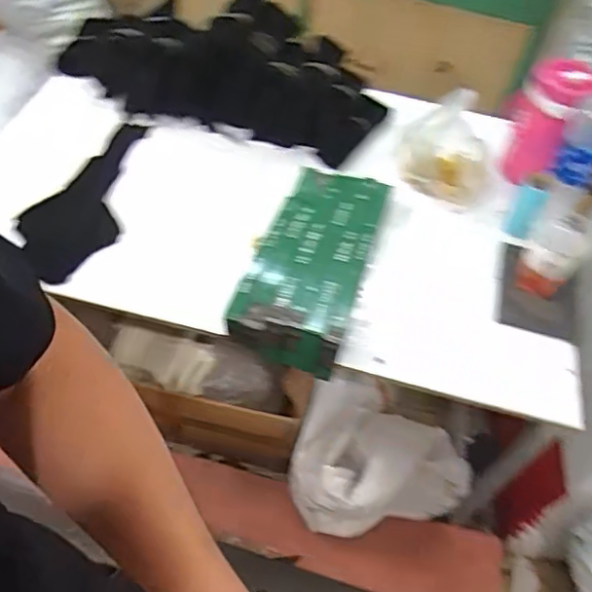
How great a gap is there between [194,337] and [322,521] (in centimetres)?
56.9

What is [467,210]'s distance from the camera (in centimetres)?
122.1

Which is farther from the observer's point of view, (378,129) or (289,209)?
(378,129)

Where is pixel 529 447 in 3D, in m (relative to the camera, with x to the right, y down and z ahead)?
(0.444, 0.288, 1.123)

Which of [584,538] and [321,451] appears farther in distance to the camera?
[321,451]

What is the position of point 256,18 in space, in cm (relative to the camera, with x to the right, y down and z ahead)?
(-8.7, -60.8, 129.4)

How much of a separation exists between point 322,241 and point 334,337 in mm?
229

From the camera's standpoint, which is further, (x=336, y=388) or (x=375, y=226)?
(x=336, y=388)

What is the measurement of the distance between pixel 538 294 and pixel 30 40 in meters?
1.948

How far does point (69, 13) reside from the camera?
1941mm

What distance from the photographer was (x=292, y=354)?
0.983 m

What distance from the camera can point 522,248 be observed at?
1.138 m

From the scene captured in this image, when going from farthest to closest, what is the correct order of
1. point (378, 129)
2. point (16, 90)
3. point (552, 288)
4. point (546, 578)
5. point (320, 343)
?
point (16, 90), point (546, 578), point (378, 129), point (552, 288), point (320, 343)

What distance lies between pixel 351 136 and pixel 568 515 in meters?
0.974

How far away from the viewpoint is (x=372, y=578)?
4.764 feet

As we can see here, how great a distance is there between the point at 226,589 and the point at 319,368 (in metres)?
0.625

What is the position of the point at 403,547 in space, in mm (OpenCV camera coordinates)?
(270, 631, 1477)

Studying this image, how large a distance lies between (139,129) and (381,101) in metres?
0.590

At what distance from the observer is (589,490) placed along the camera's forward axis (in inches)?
47.92

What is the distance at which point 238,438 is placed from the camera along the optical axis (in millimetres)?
1531

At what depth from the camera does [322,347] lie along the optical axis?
0.936 m

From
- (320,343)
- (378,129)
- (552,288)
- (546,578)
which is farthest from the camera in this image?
(546,578)

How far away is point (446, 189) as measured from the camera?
4.054ft
